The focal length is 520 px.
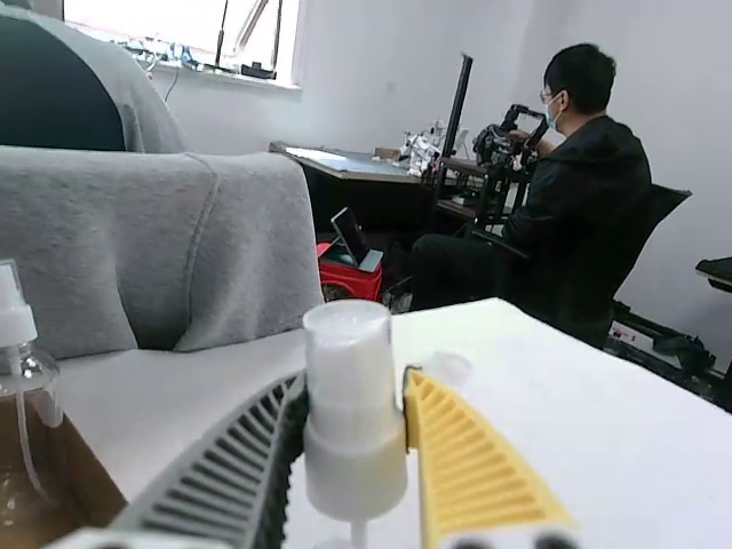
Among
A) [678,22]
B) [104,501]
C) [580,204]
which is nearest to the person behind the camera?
[104,501]

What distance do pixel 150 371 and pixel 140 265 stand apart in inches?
4.49

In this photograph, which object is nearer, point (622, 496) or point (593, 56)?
point (622, 496)

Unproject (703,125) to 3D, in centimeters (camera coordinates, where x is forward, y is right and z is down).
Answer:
(221.7, 144.1, -64.8)

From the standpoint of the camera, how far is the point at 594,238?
52.61 inches

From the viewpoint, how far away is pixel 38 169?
386 mm

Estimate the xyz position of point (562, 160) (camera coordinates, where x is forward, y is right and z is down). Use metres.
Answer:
(1.357, 0.508, -0.303)

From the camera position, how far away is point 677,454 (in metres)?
0.508

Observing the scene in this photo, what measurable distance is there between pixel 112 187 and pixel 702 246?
248.9 centimetres

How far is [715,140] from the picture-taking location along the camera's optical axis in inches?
86.20

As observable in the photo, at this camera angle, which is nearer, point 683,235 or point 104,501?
point 104,501

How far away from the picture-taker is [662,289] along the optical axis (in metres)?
2.376

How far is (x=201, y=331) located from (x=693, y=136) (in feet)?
7.971

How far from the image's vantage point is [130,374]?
50.5 centimetres

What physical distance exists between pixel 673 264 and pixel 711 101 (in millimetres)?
712

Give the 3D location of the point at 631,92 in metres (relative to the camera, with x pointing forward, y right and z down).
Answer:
(2.425, 1.234, -0.862)

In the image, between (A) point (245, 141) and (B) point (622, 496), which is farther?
(A) point (245, 141)

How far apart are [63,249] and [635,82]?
2.636 metres

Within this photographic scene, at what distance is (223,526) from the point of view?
7.9 cm

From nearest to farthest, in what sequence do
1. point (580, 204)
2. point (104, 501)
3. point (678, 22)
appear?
point (104, 501), point (580, 204), point (678, 22)

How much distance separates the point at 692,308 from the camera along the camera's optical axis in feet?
7.552

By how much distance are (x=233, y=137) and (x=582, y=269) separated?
2.045 m

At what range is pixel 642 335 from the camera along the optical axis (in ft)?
6.901
